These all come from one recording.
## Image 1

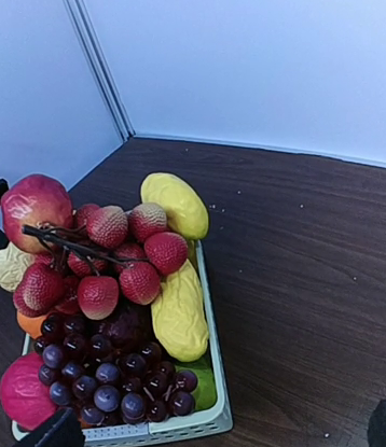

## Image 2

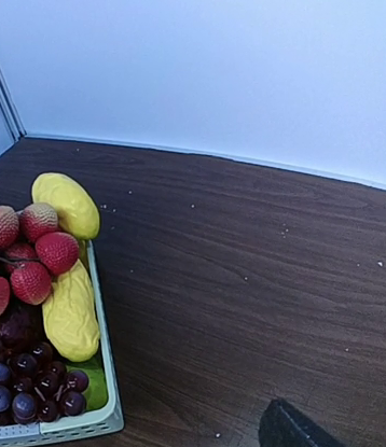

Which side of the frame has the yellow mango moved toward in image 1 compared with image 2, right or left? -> right
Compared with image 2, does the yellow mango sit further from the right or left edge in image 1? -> left
